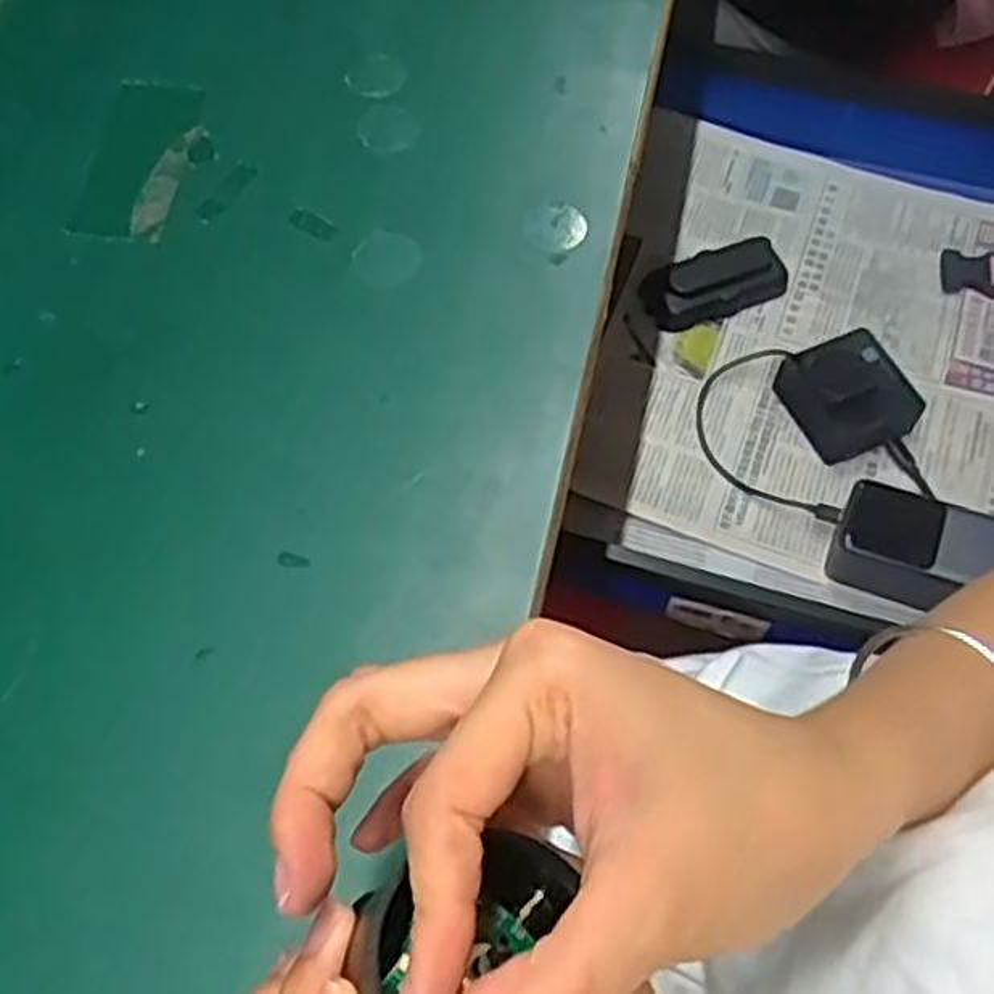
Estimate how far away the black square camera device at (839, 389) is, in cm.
70.4
